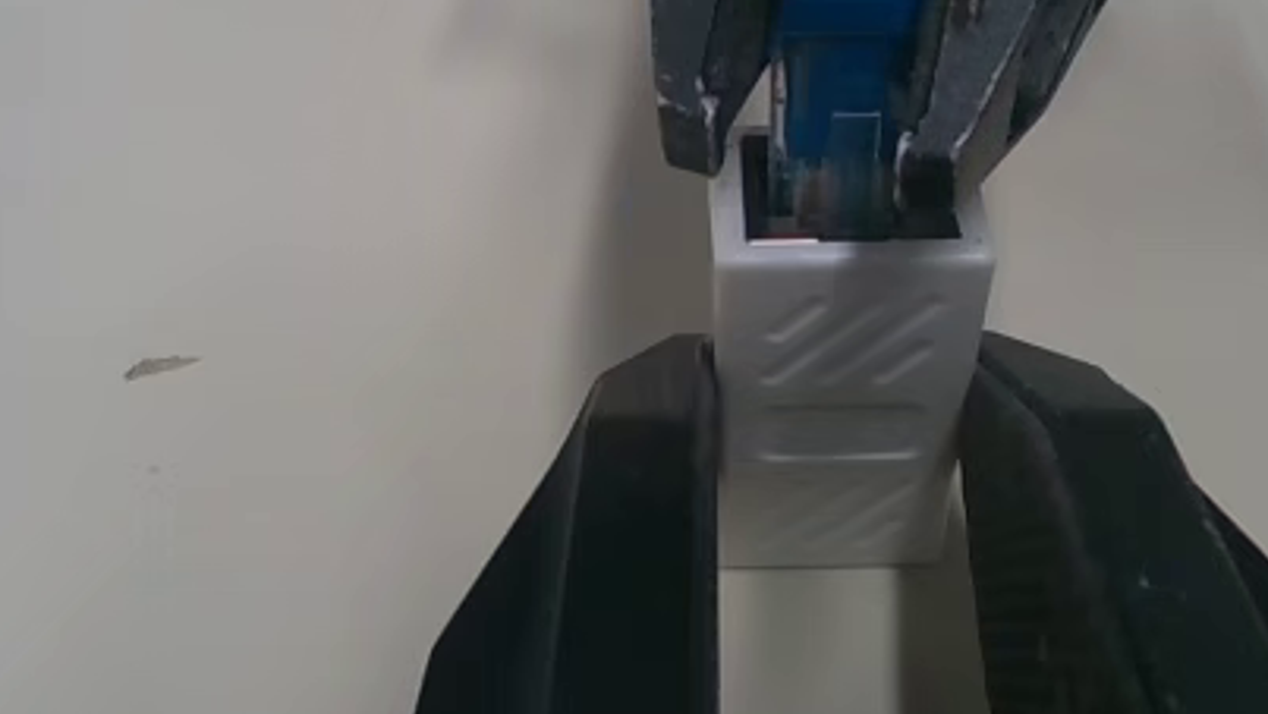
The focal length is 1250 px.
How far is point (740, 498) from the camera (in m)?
0.100
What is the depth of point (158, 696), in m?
0.099
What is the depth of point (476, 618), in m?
0.069
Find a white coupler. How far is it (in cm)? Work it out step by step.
Position in the image: (835, 401)
Edges: (718, 366), (973, 366)
Size in the image = 973 - 718 = 255 px
True size ~ 1.8 cm
Distance from the camera = focal length * true size / size in the image = 1250 * 1.8 / 255 = 8.8 cm
